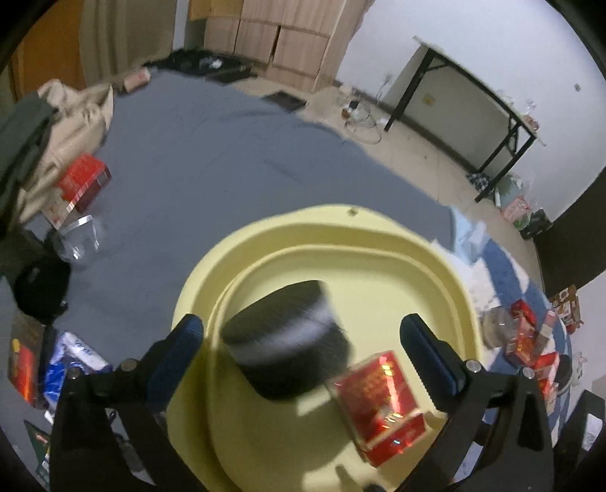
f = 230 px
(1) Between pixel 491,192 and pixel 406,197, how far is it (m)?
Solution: About 2.006 meters, straight-line.
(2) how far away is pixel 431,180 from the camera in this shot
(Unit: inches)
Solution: Close to 50.3 inches.
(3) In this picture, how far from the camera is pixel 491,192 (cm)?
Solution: Estimated at 147.9 centimeters.
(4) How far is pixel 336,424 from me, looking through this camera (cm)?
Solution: It's roughly 13.9 centimeters from the lens.
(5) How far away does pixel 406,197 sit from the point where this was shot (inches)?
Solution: Close to 10.9 inches.
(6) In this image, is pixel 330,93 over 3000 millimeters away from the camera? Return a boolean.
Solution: false
